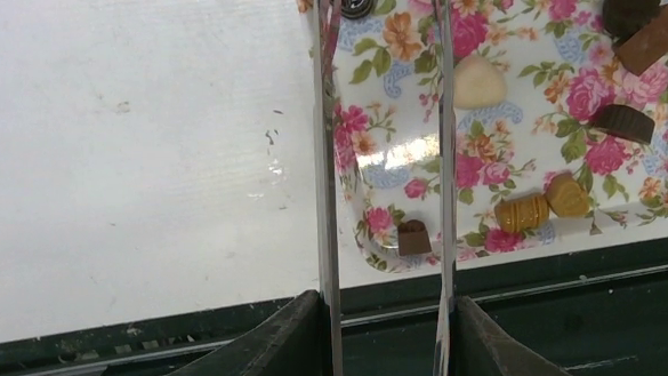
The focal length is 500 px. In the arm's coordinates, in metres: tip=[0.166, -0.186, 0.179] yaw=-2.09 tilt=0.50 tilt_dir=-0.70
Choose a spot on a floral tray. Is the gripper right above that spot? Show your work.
Floral tray: pixel (526, 22)
Where the gripper would land: (372, 170)
Error right in the picture ≈ 0.087 m
Error up in the picture ≈ 0.084 m
Picture right, in the arm's axes = (cos(yaw), sin(yaw)) = (cos(-2.09), sin(-2.09)) = (-0.496, -0.868)
Picture up, in the arm's axes = (-sin(yaw), cos(yaw)) = (0.868, -0.496)
Move = error right × picture right + error up × picture up = 0.087 × (-0.496, -0.868) + 0.084 × (0.868, -0.496) = (0.030, -0.117) m
Goal = tip + move = (0.166, -0.186) + (0.030, -0.117) = (0.196, -0.303) m
Length of the move = √(0.030² + (-0.117)²) = 0.121 m
Lined up (within 0.02 m)? 0.121 ≥ 0.02, so no
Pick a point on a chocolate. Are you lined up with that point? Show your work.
Chocolate: pixel (658, 37)
Where the gripper would land: (372, 170)
Error right in the picture ≈ 0.157 m
Error up in the picture ≈ 0.077 m
Picture right, in the arm's axes = (cos(yaw), sin(yaw)) = (cos(-2.09), sin(-2.09)) = (-0.496, -0.868)
Picture up, in the arm's axes = (-sin(yaw), cos(yaw)) = (0.868, -0.496)
Move = error right × picture right + error up × picture up = 0.157 × (-0.496, -0.868) + 0.077 × (0.868, -0.496) = (-0.011, -0.174) m
Goal = tip + move = (0.166, -0.186) + (-0.011, -0.174) = (0.155, -0.360) m
Length of the move = √((-0.011)² + (-0.174)²) = 0.174 m
Lined up (within 0.02 m)? 0.174 ≥ 0.02, so no
